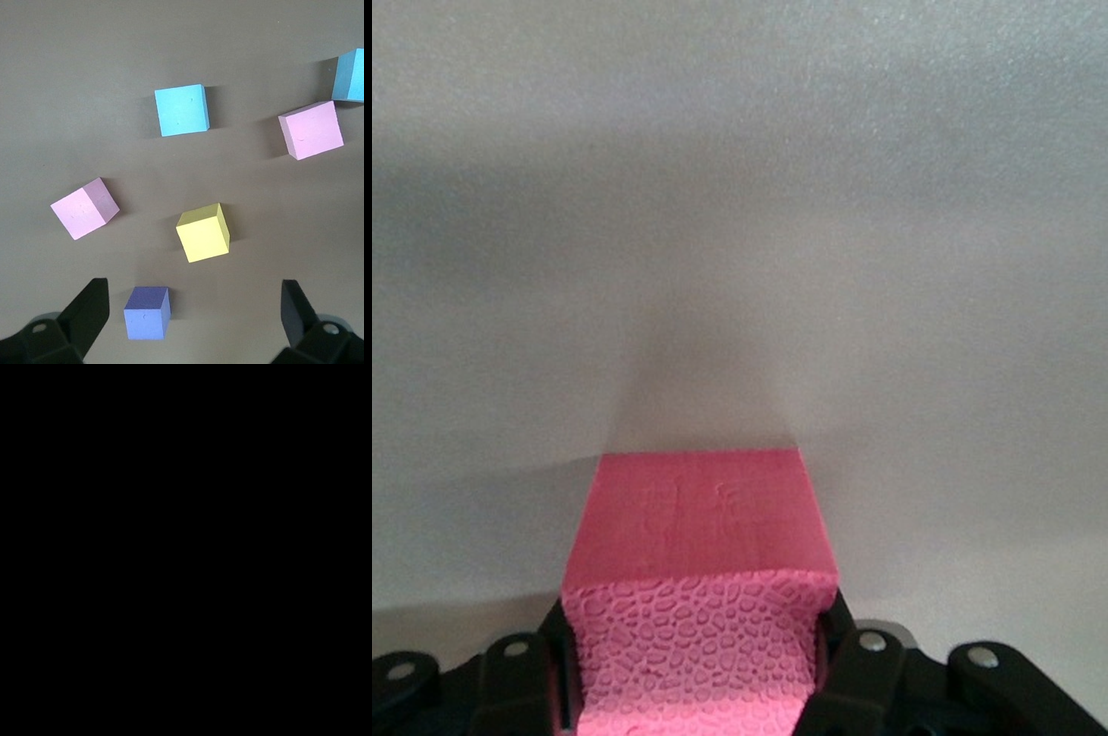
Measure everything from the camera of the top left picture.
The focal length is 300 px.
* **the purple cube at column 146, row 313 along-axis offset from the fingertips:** 28.9 centimetres
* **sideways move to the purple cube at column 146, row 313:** left: 9.6 centimetres
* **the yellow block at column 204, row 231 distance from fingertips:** 25.7 centimetres
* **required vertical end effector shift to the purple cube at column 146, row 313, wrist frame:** down: 16.8 centimetres
